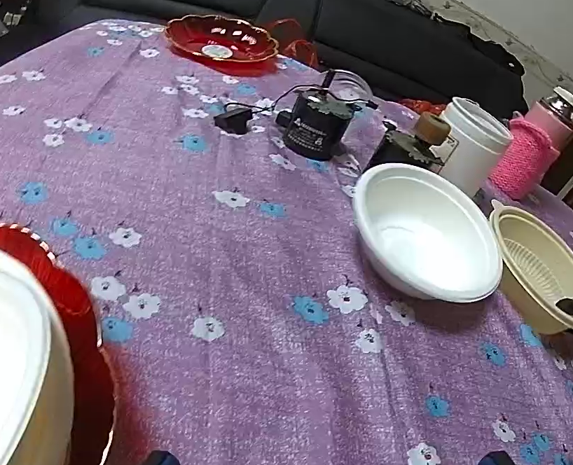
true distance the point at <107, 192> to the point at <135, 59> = 0.284 meters.
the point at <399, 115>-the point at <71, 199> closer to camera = The point at <71, 199>.
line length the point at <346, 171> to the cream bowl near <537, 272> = 0.234 meters.
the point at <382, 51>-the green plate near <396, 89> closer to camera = Green plate not visible.
